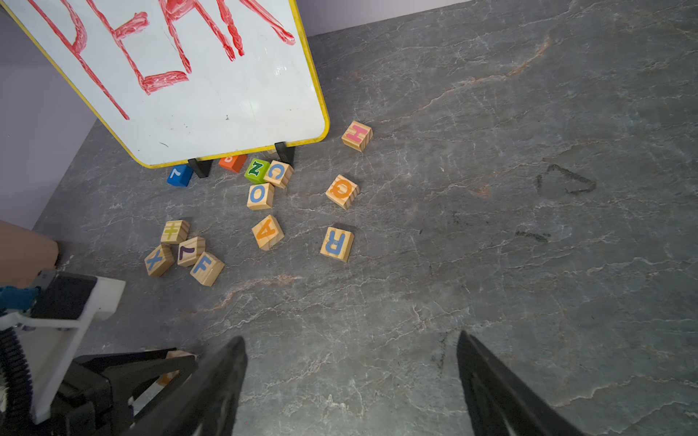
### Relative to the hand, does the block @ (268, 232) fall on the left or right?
Going by the photo, left.

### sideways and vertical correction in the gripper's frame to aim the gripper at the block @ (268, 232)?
The gripper should go 10 centimeters left and 7 centimeters down.

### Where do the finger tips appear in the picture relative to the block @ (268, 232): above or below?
In the picture, the finger tips are below the block @ (268, 232).

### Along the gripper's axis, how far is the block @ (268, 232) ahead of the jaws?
Close to 20 centimeters.

